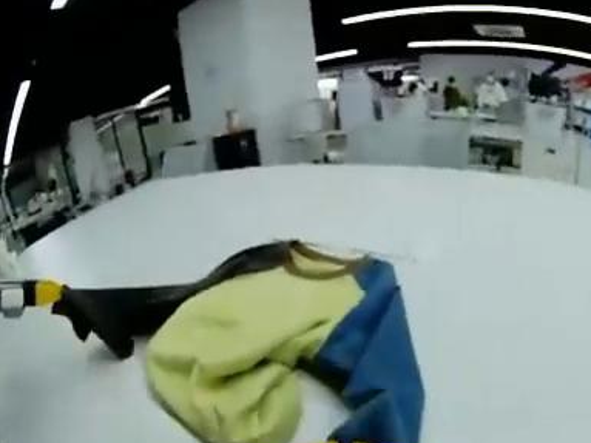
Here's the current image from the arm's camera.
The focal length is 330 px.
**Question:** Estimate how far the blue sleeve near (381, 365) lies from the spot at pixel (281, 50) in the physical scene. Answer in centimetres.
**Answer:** It's about 369.4 centimetres.

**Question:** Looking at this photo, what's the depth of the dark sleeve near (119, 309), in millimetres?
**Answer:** Its depth is about 389 millimetres.

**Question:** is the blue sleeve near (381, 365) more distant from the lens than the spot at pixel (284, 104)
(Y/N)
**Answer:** N

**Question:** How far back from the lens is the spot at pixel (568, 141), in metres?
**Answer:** 1.506 metres.

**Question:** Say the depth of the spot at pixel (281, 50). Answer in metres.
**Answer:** It's about 3.310 metres away.

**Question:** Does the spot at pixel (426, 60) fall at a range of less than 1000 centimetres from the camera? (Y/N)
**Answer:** Y

